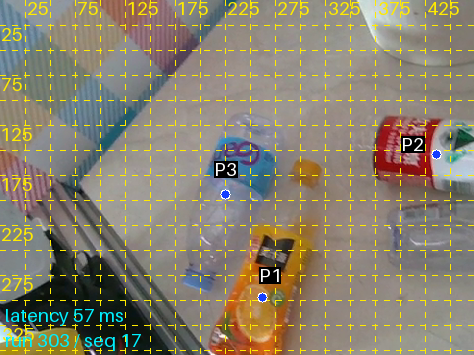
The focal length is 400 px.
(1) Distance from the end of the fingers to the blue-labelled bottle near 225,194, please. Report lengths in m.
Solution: 0.333 m
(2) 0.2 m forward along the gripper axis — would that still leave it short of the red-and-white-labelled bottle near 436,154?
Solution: Yes
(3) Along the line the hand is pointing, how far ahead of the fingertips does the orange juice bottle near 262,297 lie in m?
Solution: 0.208 m
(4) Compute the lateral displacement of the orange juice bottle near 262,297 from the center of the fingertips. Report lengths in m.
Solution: Left: 0.011 m
